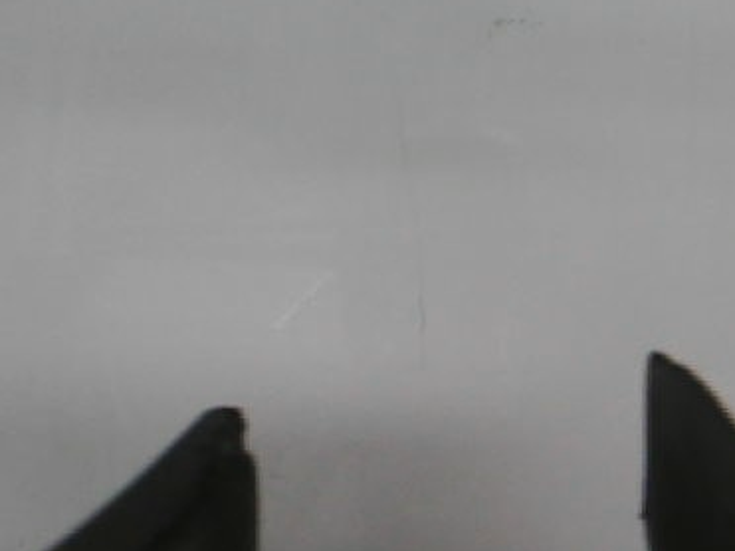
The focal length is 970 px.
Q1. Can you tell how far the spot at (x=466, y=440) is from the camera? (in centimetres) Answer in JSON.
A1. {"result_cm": 33.5}

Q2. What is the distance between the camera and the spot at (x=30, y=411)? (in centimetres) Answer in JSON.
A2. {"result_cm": 34.4}

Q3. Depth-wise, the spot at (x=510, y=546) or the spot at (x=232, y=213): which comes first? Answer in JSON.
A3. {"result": "spot at (x=232, y=213)"}

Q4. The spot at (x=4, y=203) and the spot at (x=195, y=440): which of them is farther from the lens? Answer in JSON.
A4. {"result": "spot at (x=4, y=203)"}

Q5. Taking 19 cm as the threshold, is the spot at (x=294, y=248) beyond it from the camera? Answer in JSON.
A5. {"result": true}

